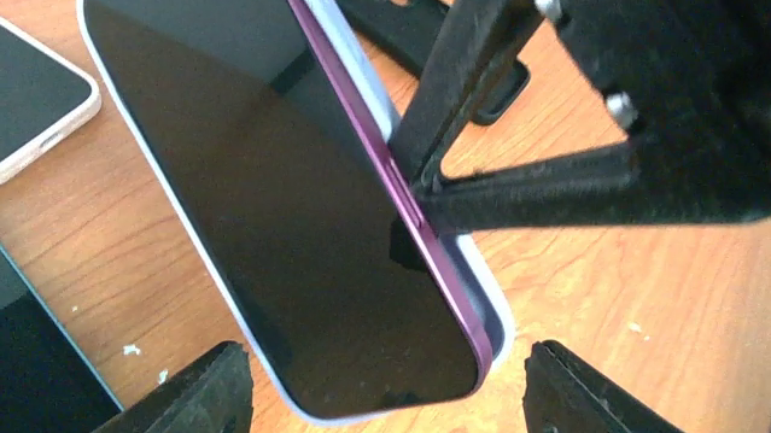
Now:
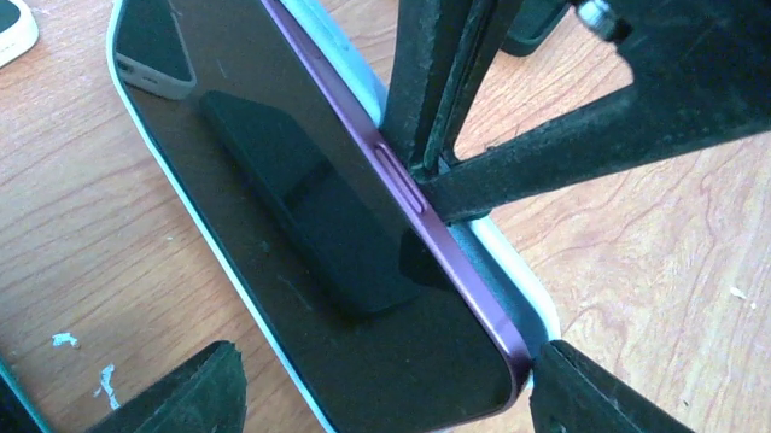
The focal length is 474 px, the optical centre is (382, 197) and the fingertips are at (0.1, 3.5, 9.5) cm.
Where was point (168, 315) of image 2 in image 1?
[206, 333]
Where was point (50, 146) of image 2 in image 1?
[113, 198]
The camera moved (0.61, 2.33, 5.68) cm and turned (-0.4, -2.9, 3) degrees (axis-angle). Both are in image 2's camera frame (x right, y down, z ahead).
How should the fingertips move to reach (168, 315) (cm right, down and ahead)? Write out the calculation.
Match in image 1: (206, 333)
Lens distortion: small
Without the rotation = (206, 333) rotated by (0.4, 2.9, -3) degrees = (240, 335)
Parallax in x = 240 − 168 = 72 px
Pixels from centre = 240 − 382 = -142 px
Depth = (focal length × move right − pixels from centre × move ahead) ÷ parallax = (474 × 0.61 − (-142) × 5.68) ÷ 72 = (289.14 − (-806.56)) ÷ 72 = 1095.7 ÷ 72 = 15.2 cm
Right of the camera = (x − centre x) × depth ÷ focal length = (168 − 382) × 15.2 ÷ 474 = -6.9 cm
Down from the camera = (y − centre y) × depth ÷ focal length = (315 − 197) × 15.2 ÷ 474 = 3.8 cm
From the fingertips = (right, down, depth) − fingertips = (-6.9, 3.8, 15.2) − (0.1, 3.5, 9.5) = (-7.0, 0.3, 5.7) cm
If I closed now, would that point be between the fingertips? no
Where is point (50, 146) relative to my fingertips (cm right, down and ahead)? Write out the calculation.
Match in image 1: (113, 198)
Lens distortion: small
Without the rotation = (113, 198) rotated by (0.4, 2.9, -3) degrees = (144, 208)
Parallax in x = 144 − 50 = 94 px
Pixels from centre = 144 − 382 = -238 px
Depth = (focal length × move right − pixels from centre × move ahead) ÷ parallax = (474 × 0.61 − (-238) × 5.68) ÷ 94 = (289.14 − (-1351.84)) ÷ 94 = 1640.98 ÷ 94 = 17.5 cm
Right of the camera ≈ -12.5 cm
Down from the camera ≈ -1.9 cm
From the fingertips = (right, down, depth) − fingertips = (-12.5, -1.9, 17.5) − (0.1, 3.5, 9.5) = (-12.6, -5.4, 8.0) cm
If I closed now, would that point be between the fingertips? no
